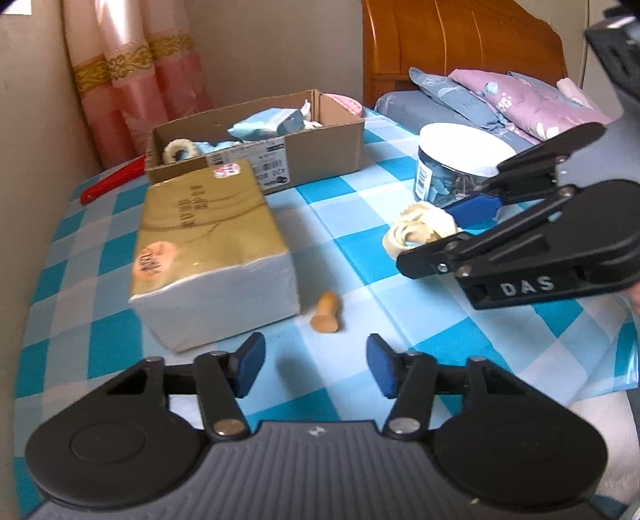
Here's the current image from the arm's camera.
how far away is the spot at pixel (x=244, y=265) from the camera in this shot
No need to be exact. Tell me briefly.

Maybe 15 centimeters.

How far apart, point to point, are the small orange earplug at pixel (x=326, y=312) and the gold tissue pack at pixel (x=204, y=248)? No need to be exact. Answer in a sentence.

It's about 8 centimeters.

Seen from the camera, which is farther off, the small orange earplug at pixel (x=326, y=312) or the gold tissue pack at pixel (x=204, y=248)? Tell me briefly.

the small orange earplug

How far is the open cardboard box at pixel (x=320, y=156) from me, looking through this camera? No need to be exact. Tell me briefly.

Around 29 centimeters.

